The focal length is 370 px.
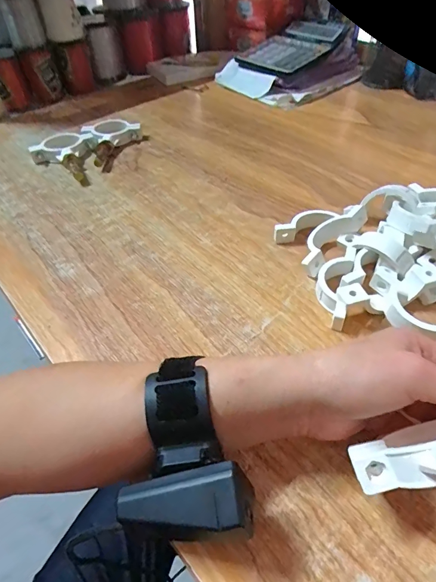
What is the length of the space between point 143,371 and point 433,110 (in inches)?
26.30

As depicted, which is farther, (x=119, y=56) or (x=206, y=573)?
(x=119, y=56)

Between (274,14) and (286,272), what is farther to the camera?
(274,14)

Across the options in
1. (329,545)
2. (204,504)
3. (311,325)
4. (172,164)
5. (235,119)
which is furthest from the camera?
(235,119)

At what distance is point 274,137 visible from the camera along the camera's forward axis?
0.57m

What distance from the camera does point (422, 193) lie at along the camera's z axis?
0.37 meters

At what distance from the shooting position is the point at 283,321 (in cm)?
31.9

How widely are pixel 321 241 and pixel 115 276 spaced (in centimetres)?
20.6

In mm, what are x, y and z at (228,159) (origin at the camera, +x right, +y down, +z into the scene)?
(14, -182, 515)

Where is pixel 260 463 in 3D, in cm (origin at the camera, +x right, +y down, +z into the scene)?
(2.8, 11.1, 24.1)

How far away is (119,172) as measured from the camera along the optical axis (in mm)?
503

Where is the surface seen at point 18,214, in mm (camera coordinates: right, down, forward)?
(-235, -91, 441)

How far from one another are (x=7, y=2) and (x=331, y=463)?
2.816ft

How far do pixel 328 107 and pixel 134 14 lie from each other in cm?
44.8

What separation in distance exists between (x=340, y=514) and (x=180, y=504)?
0.322 feet

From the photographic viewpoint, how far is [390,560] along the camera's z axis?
0.664 ft

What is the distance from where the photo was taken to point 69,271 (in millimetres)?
370

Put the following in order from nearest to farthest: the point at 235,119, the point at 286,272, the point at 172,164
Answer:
the point at 286,272 → the point at 172,164 → the point at 235,119

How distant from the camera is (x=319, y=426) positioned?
21.1 centimetres

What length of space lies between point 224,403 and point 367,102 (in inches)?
25.70

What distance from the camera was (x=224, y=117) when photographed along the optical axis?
0.62 m

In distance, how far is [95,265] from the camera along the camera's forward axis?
0.37m

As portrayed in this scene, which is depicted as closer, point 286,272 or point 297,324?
point 297,324
